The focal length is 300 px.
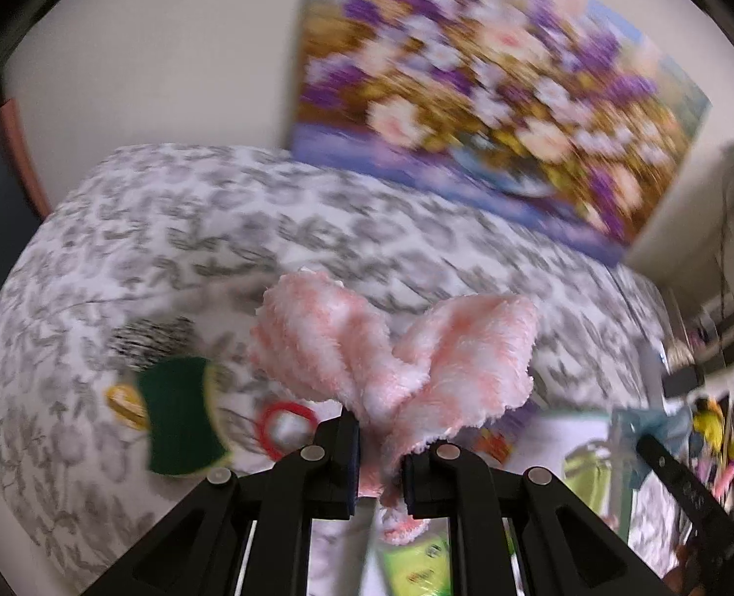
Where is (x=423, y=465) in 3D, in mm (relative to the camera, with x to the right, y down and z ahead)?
(15, 46, 72)

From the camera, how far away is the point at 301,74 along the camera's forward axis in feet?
1.096

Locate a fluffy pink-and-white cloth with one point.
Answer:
(391, 349)

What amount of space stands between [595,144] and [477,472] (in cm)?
45.5

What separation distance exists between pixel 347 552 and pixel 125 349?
0.259 m

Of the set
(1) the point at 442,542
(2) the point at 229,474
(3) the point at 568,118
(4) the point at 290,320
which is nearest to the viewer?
(2) the point at 229,474

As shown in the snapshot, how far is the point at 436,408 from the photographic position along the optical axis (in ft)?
0.263

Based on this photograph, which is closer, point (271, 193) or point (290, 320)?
point (290, 320)

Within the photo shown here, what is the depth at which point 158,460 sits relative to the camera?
0.515 feet

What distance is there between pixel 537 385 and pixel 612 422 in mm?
129

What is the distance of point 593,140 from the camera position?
28.8 centimetres

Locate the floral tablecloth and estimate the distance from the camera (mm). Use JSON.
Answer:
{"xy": [180, 236], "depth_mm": 332}

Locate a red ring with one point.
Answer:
(283,423)

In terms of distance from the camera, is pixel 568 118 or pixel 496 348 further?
pixel 568 118

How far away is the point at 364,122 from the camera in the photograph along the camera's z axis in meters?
0.375

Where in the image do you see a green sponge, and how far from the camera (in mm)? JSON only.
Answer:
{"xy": [180, 418], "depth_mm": 184}

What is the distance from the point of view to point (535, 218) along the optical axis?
1.334 feet

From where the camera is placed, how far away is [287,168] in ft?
1.397

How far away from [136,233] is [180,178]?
128 mm

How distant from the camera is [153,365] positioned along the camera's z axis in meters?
0.212

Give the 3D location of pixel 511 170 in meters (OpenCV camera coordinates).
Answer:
(0.205, -0.185, 0.368)
